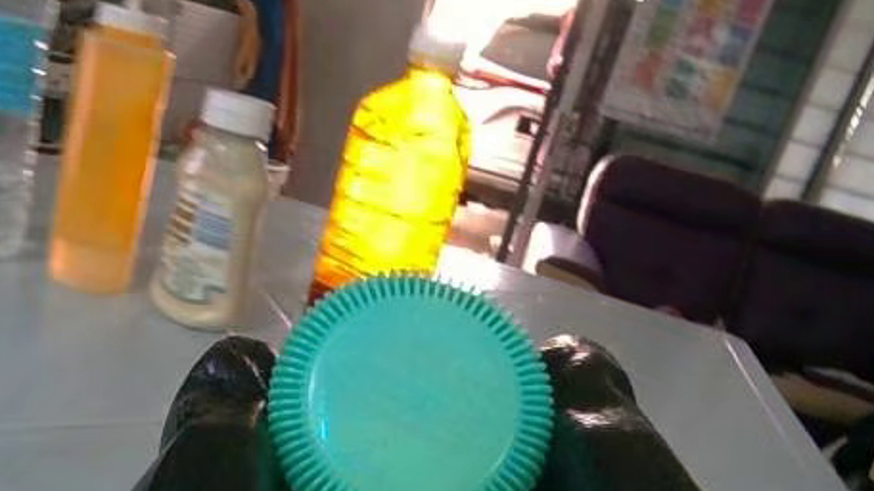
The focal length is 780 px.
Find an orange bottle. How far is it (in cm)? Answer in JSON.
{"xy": [123, 68], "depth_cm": 42.9}
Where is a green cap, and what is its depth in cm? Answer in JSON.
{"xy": [409, 388], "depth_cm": 8.3}
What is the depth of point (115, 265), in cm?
47.2
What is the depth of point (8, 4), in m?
0.42
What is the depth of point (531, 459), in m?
0.08
